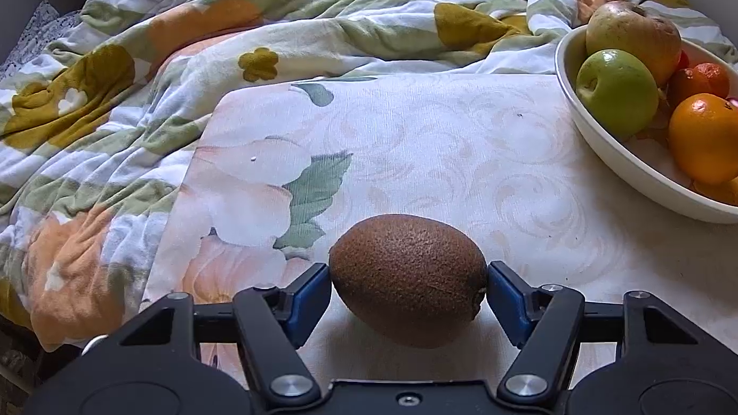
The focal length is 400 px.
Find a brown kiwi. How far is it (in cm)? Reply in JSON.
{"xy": [409, 272], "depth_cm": 12.5}
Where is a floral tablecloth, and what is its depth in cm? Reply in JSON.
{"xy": [462, 139], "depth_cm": 23.5}
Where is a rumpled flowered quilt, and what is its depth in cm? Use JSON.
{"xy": [195, 32], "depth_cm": 64.2}
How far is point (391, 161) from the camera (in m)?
0.223
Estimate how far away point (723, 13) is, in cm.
82.5
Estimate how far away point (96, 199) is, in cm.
45.7
